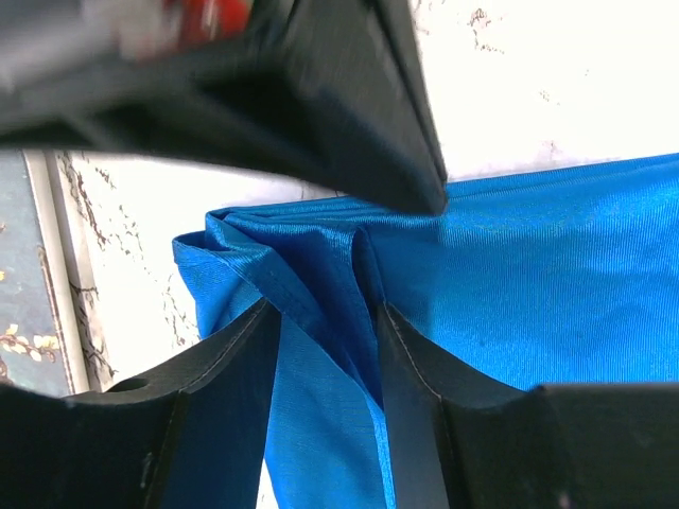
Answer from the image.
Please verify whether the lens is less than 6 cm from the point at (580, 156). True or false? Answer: False.
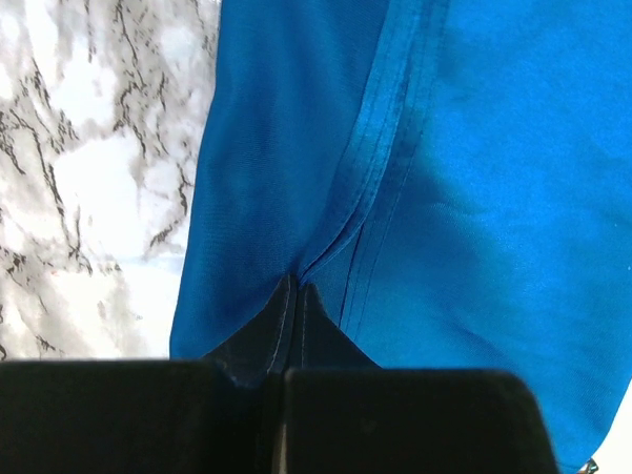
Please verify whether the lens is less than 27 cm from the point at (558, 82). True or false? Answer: True.
